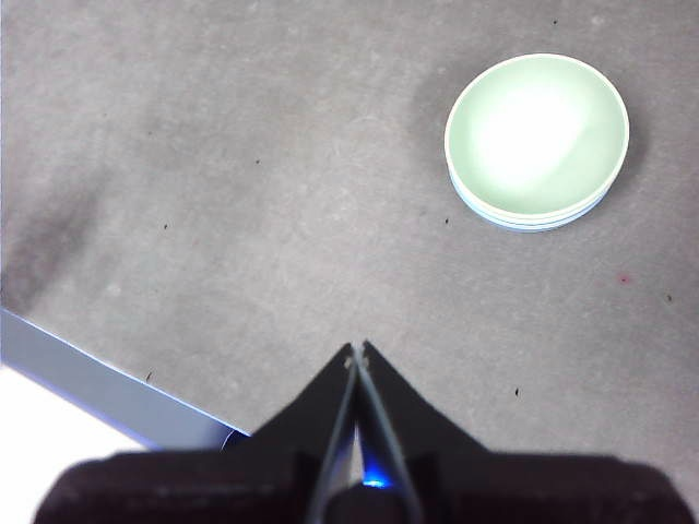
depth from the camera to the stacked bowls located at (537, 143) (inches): 17.3
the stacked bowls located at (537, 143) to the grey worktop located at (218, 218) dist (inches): 12.8
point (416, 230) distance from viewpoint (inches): 18.7
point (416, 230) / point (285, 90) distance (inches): 8.8
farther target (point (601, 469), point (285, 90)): point (285, 90)
